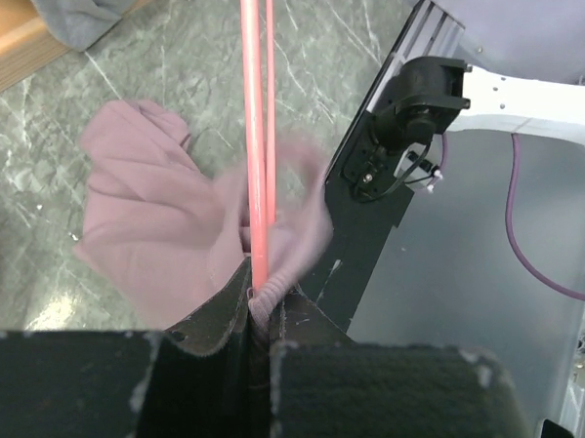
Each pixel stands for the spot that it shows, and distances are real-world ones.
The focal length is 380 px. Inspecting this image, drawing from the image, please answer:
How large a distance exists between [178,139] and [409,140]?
11.40 inches

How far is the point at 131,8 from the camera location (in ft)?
1.546

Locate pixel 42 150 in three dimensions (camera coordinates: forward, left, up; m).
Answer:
(0.409, 0.273, 0.075)

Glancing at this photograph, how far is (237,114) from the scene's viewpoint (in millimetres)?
499

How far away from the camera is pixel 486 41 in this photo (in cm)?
68.8

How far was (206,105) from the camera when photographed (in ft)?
1.596

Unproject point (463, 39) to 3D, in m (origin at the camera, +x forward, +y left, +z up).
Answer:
(0.684, -0.304, 0.320)

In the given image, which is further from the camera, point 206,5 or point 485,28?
point 485,28

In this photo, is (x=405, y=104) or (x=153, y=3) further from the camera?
(x=153, y=3)

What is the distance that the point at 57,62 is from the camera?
1.420 ft

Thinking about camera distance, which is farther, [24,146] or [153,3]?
[153,3]

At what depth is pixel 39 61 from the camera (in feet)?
1.367

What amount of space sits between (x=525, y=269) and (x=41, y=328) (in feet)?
2.237

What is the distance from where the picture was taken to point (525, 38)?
2.153ft

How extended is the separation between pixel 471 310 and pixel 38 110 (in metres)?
0.621

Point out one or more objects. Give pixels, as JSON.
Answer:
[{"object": "hanger", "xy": [255, 133]}]

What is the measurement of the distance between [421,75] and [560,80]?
43.1cm

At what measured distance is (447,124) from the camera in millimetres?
452
